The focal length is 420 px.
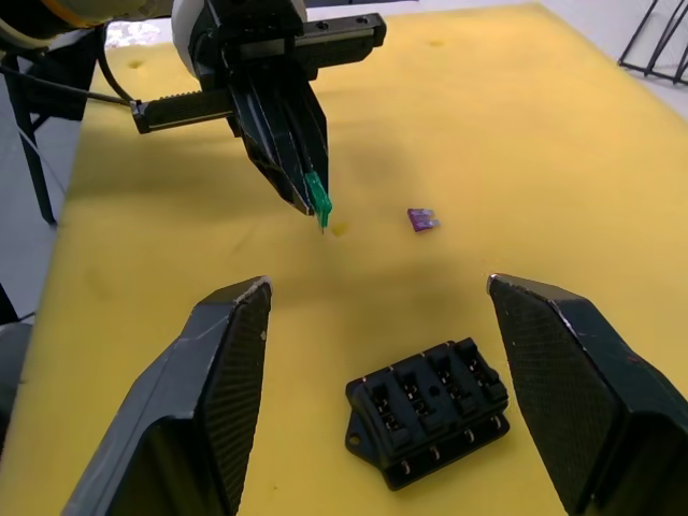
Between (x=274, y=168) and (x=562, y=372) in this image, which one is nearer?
(x=562, y=372)

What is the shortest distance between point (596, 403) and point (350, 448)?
0.484ft

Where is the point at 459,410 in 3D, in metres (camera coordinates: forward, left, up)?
(0.183, -0.048, -0.067)

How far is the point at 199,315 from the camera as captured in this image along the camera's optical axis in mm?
75

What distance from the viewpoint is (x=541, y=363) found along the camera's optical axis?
7.9 centimetres

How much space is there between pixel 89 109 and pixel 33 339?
232 millimetres

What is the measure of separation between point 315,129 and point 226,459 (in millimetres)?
134

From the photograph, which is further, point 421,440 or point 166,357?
point 421,440

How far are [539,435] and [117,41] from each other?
548mm

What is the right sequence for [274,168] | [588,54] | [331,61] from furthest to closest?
[588,54] → [331,61] → [274,168]

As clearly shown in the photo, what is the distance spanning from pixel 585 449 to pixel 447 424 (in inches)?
4.83

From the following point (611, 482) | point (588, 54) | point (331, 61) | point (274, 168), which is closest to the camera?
point (611, 482)

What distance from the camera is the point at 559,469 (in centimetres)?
7.3

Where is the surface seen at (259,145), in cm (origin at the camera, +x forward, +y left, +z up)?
(16.6, 3.4, 4.2)

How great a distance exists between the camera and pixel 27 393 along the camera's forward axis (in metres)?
0.211

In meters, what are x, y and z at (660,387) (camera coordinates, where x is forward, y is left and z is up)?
(0.061, -0.045, -0.019)

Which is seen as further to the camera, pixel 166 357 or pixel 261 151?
pixel 261 151

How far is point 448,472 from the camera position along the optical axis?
0.630ft

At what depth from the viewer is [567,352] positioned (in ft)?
0.232

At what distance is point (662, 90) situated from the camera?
46.2 cm

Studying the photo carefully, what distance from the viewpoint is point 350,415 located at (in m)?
0.200

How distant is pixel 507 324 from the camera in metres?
0.097
